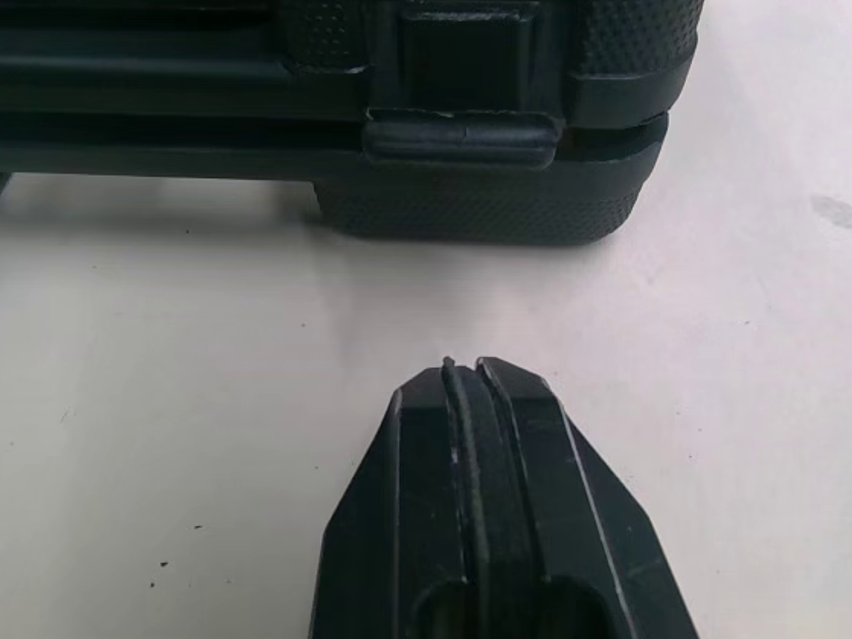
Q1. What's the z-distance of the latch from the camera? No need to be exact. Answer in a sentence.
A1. It's about 0.08 m away.

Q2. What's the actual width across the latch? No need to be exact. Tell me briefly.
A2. Around 0.03 m, I'd say.

